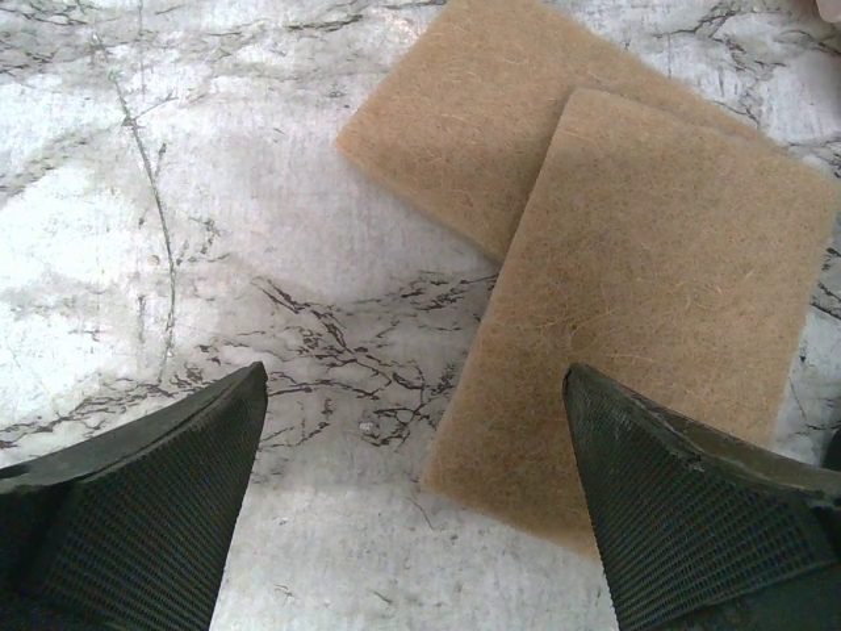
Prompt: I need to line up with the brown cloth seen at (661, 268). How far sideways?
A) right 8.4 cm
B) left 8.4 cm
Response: A

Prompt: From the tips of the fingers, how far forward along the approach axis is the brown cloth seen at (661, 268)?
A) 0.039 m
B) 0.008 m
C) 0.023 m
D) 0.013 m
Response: A

